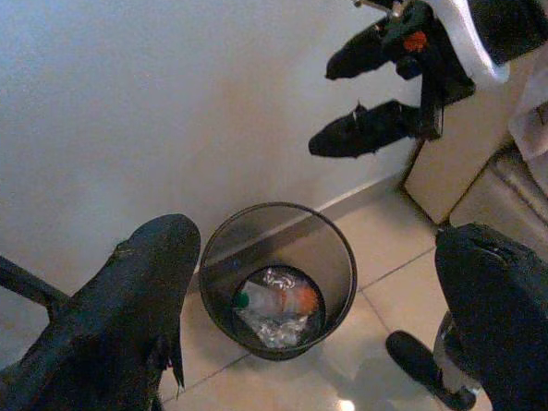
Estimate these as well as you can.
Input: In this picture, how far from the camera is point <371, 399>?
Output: About 76 cm.
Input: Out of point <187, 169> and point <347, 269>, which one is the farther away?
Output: Point <347, 269> lies farther out.
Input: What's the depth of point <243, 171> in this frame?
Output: Maybe 61 cm.
